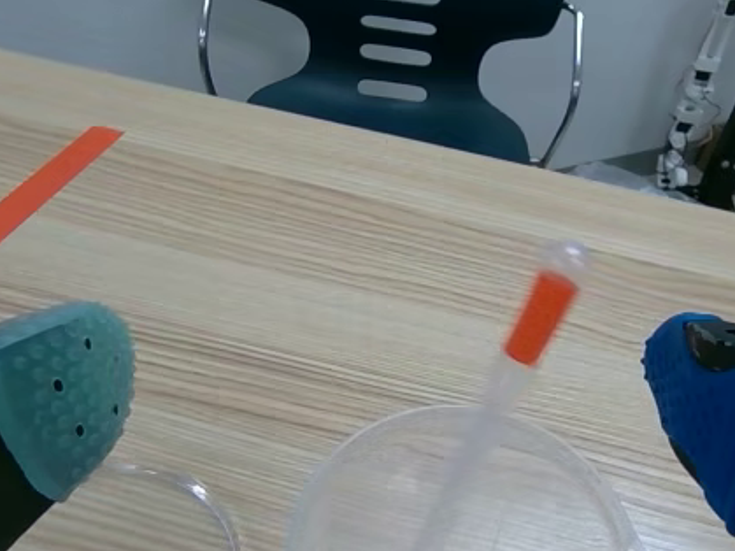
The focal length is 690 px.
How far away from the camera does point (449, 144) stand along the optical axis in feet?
3.408

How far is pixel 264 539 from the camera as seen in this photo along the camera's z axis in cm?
24.1

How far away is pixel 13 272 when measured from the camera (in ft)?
1.099

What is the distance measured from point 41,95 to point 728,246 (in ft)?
1.418

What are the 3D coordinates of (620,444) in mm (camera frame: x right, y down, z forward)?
(108, 72, 279)

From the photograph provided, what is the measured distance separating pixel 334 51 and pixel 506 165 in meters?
0.725

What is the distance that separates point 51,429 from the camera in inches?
3.97

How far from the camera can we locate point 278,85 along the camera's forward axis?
1109 millimetres

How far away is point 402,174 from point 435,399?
0.172 metres

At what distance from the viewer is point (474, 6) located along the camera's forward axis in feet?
3.249

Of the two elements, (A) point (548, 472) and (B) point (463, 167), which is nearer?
(A) point (548, 472)

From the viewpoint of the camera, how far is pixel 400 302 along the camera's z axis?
1.103 ft

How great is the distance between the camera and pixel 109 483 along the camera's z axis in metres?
0.255

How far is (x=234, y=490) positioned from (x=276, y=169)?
0.698 ft

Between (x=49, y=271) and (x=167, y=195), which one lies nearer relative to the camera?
(x=49, y=271)

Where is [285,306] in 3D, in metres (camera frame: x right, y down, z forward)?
(-0.038, 0.015, 0.330)

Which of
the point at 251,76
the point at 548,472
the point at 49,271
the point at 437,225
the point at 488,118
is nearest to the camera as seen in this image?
the point at 548,472

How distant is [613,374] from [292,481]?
15.5 cm

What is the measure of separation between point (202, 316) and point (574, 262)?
191 millimetres

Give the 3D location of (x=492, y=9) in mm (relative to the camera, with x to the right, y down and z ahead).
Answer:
(178, -377, 983)

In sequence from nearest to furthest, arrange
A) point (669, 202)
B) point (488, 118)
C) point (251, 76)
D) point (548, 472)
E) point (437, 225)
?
point (548, 472), point (437, 225), point (669, 202), point (488, 118), point (251, 76)

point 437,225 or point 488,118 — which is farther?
point 488,118

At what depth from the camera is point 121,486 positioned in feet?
0.833
